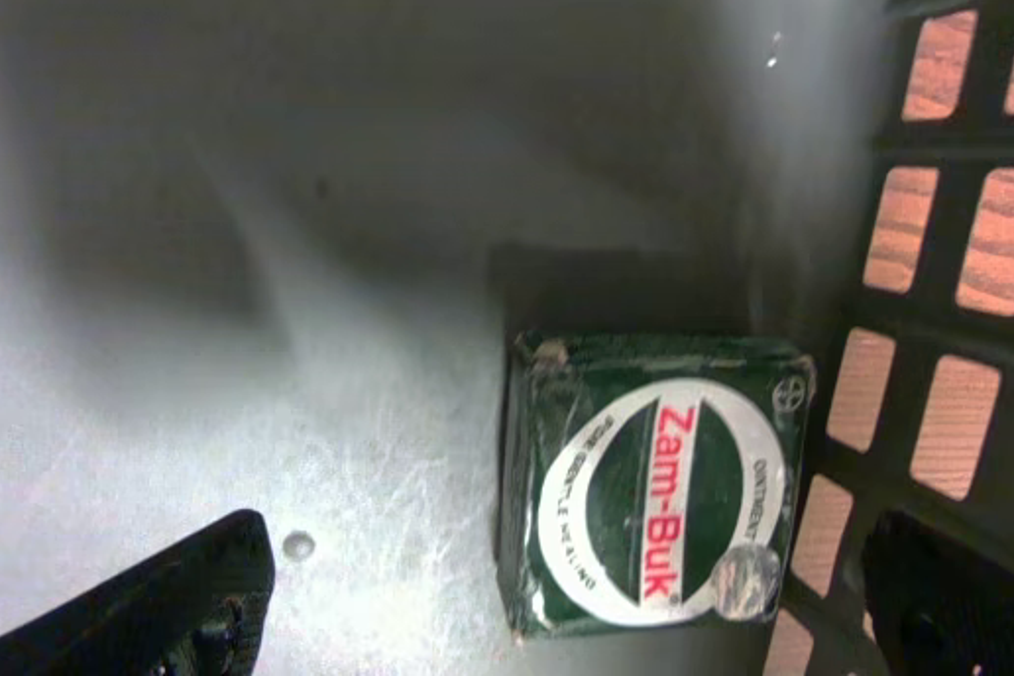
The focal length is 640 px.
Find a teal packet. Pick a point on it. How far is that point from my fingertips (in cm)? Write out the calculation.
Where the fingertips would meet: pixel (555, 548), depth ≈ 9.5 cm
Teal packet: pixel (651, 458), depth ≈ 13.4 cm
Ahead = object depth - fingertip depth = 13.4 - 9.5 = 3.9 cm
Right of the fingertips ≈ 2.0 cm
Down from the fingertips ≈ -0.5 cm
Distance = sqrt(ahead^2 + right^2 + down^2) = sqrt(3.9^2 + 2.0^2 + (-0.5)^2) = 4.4 cm
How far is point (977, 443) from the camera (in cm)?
11.9
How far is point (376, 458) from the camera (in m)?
0.141
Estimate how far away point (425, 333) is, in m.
0.139
